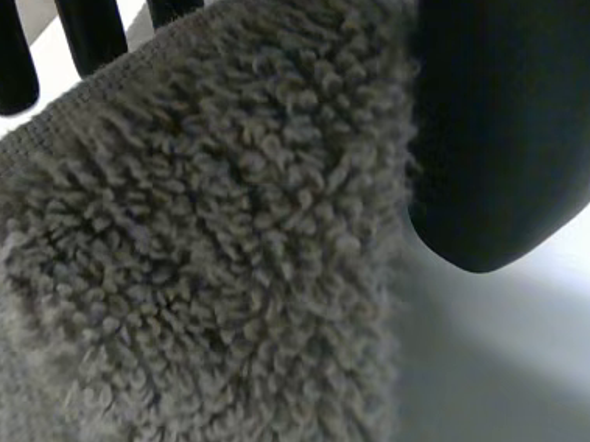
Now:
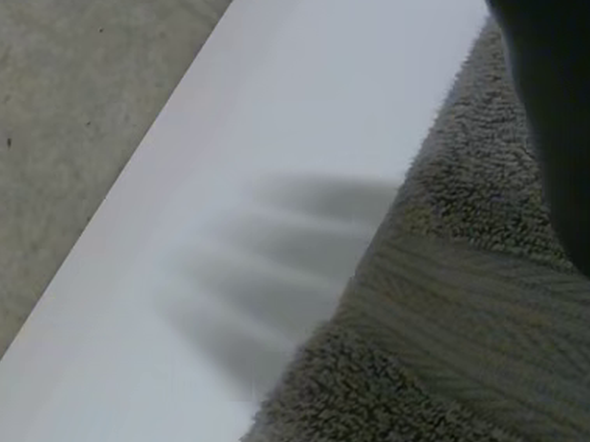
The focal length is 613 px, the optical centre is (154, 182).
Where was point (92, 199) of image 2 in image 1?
out of view
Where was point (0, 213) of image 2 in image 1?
out of view
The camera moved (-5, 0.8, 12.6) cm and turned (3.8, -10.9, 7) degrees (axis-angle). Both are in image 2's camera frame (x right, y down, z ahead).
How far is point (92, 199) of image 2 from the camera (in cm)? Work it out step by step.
Same point in image 1: out of view, so can't triangulate
Depth ≈ 56.1 cm
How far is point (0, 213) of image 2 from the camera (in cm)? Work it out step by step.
Same point in image 1: out of view, so can't triangulate
Depth ≈ 53.7 cm
